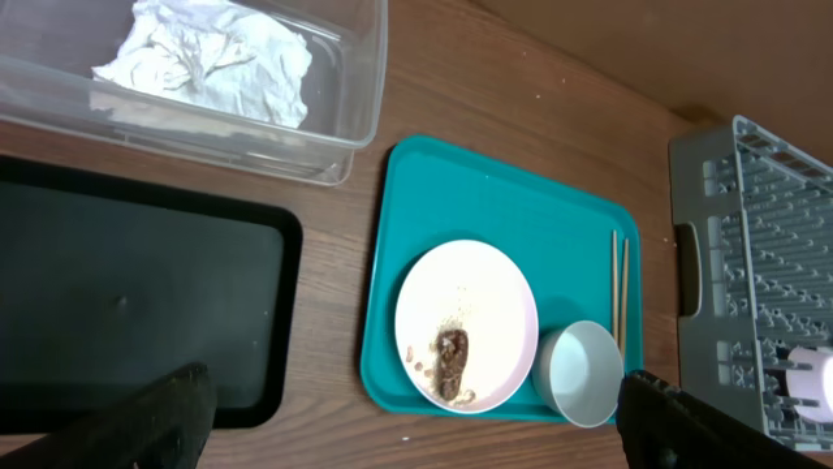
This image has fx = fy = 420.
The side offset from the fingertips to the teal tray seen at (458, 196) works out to 4.9 cm to the right.
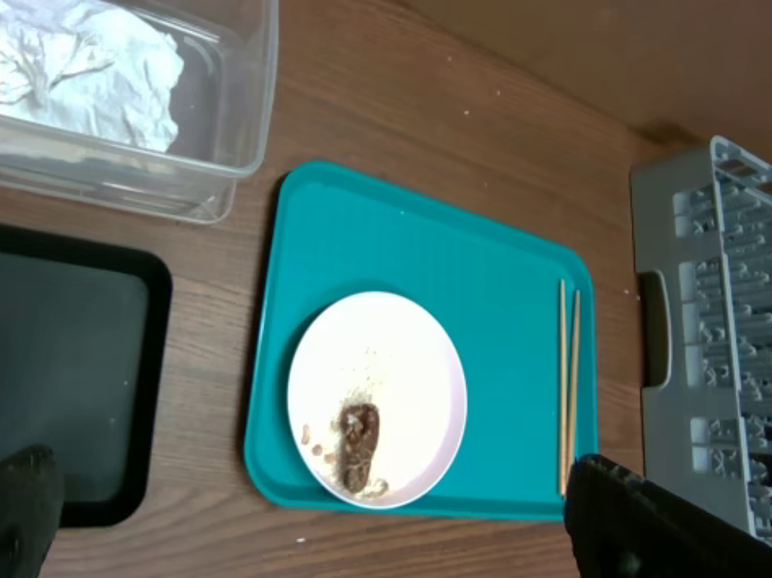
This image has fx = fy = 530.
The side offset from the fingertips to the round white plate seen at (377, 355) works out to 5.5 cm to the right.
